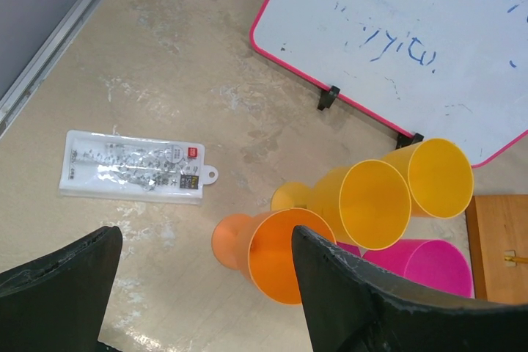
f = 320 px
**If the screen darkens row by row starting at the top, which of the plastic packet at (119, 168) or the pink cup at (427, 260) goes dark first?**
the plastic packet

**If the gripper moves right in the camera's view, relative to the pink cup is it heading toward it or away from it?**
toward it

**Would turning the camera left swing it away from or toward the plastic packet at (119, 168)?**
toward

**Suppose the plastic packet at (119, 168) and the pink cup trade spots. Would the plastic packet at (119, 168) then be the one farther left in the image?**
no

